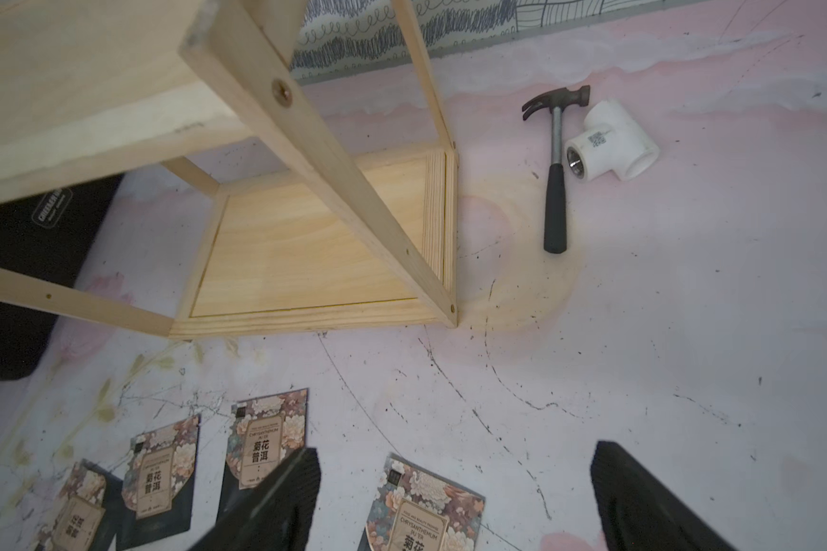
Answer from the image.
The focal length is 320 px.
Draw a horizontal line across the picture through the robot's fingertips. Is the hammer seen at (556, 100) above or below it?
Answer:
Above.
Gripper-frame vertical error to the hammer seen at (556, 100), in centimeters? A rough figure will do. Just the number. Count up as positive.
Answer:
9
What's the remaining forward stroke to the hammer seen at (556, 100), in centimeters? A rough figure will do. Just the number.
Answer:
30
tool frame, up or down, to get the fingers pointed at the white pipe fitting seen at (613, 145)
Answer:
up
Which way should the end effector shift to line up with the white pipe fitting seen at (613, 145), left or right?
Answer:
right
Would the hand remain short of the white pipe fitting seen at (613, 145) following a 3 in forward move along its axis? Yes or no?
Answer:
Yes.
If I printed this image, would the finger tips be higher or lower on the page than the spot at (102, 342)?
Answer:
Lower.
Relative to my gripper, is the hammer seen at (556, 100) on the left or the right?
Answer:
right
